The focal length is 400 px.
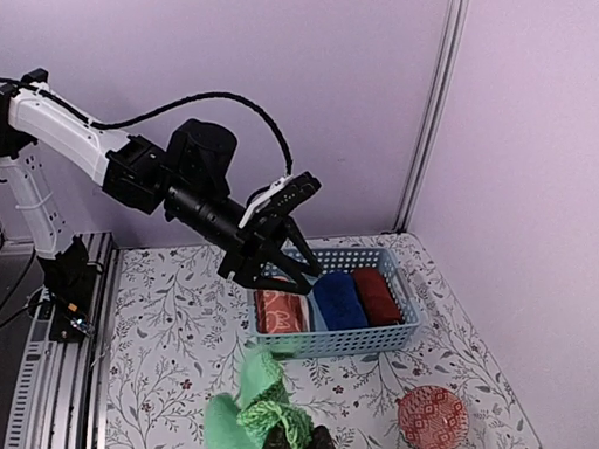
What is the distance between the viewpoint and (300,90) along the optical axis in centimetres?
77.5

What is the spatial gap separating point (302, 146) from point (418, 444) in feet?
2.06

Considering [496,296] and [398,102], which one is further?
[398,102]

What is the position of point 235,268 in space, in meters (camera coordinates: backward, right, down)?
(-0.438, -0.071, 0.049)

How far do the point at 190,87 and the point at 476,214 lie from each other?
0.62m

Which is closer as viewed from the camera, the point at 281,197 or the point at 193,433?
the point at 281,197

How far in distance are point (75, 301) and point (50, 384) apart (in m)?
0.17

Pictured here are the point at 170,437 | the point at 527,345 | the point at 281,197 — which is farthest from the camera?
the point at 527,345

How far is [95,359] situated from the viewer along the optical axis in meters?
0.60

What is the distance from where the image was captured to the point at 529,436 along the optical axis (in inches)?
21.58

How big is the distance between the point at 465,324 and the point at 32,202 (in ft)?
2.71

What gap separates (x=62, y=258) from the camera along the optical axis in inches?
23.02

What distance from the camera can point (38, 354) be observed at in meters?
0.58

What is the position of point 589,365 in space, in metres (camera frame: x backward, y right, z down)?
(-0.462, 0.434, 0.206)

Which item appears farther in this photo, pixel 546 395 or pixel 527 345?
pixel 527 345

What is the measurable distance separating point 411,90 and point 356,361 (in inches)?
22.73

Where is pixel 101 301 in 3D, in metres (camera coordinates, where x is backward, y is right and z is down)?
(-0.706, -0.389, 0.148)

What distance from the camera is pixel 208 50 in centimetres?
69.0

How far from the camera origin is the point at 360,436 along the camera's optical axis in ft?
1.80

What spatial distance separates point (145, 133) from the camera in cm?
74.8

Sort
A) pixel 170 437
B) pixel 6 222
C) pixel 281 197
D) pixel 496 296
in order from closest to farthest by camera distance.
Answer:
pixel 281 197
pixel 170 437
pixel 496 296
pixel 6 222

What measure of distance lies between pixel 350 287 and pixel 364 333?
116 millimetres

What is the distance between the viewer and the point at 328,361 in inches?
26.01
